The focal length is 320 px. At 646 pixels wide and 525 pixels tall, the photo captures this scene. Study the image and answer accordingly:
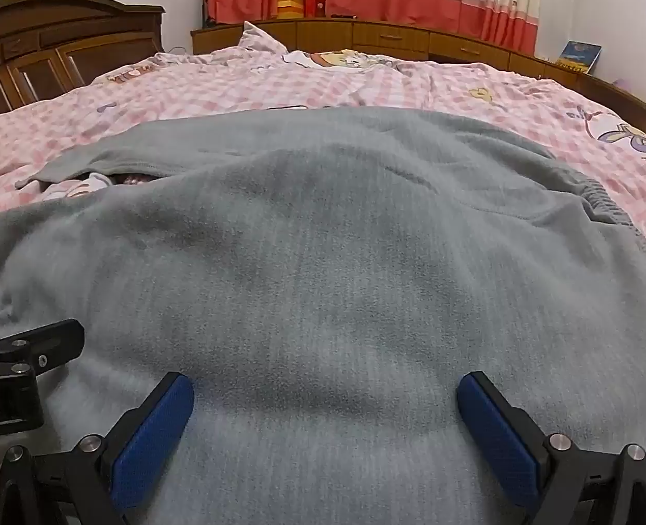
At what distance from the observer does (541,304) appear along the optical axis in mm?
117

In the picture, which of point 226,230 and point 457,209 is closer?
point 226,230

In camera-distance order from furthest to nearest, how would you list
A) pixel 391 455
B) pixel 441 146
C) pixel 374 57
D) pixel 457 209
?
pixel 374 57
pixel 441 146
pixel 457 209
pixel 391 455

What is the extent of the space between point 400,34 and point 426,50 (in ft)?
0.665

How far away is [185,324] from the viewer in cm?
10.6

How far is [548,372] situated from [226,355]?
119 mm

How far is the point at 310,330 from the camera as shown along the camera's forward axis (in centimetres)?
10.4

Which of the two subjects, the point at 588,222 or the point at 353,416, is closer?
the point at 353,416

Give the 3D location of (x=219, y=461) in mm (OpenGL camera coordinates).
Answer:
(-31, -57, -76)

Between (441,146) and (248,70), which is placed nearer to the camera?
(441,146)

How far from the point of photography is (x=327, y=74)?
0.485 m

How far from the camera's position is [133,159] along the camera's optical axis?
19.3cm

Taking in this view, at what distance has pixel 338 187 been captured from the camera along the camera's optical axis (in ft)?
0.428

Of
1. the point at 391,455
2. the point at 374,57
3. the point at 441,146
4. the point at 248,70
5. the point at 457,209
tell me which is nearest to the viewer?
the point at 391,455

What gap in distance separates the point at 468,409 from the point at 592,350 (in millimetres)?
71

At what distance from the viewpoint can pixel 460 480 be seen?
0.234ft

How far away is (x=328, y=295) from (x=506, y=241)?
10.0 centimetres

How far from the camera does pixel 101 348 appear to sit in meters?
0.103

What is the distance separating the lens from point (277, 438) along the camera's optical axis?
3.27 inches

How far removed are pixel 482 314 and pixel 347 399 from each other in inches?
2.48

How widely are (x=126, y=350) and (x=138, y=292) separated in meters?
0.024

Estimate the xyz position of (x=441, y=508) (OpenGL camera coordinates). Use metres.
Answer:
(0.034, -0.069, -0.066)

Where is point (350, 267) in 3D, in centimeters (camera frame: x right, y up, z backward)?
(1.0, -0.2, -11.6)
